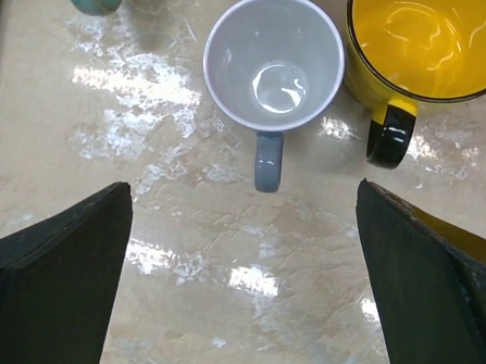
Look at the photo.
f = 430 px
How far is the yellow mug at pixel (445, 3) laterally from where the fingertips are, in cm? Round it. 12 cm right.
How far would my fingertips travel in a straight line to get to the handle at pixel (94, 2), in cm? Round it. 17 cm.
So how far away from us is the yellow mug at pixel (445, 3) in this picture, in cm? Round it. 25 cm.
